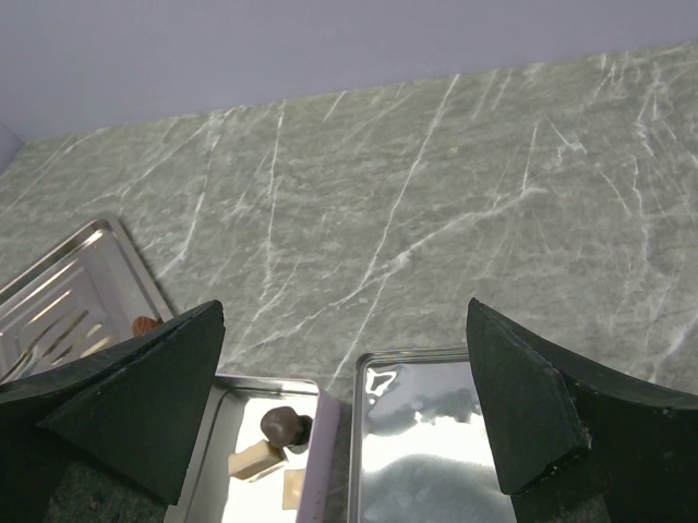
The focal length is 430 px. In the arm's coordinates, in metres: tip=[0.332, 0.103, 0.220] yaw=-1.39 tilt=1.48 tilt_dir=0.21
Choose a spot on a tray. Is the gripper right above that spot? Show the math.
Tray: pixel (422, 465)
Going straight down, the gripper lands at: (439, 439)
Offset right in the picture ≈ -0.014 m
Offset up in the picture ≈ -0.018 m
Picture right, in the arm's axes = (cos(yaw), sin(yaw)) = (cos(-1.39), sin(-1.39)) = (0.180, -0.984)
Picture up, in the arm's axes = (-sin(yaw), cos(yaw)) = (0.984, 0.180)
Move = offset right · picture right + offset up · picture up = -0.014 · (0.180, -0.984) + (-0.018) · (0.984, 0.180) = (-0.020, 0.011) m
New position = tip + move = (0.332, 0.103) + (-0.020, 0.011) = (0.312, 0.114) m
Distance to move = √((-0.020)² + 0.011²) = 0.023 m
Lined up (within 0.02 m)? 0.023 ≥ 0.02, so no
